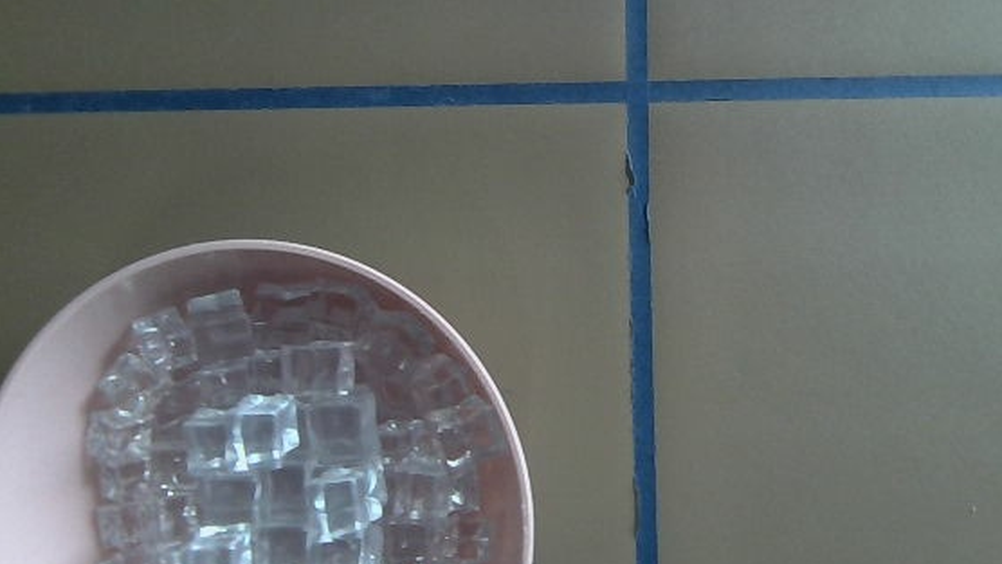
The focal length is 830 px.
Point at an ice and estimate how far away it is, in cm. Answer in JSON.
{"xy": [264, 422], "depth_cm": 32.6}
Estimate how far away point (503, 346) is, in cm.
39.4
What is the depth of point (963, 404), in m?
0.390
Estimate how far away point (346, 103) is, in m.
0.397
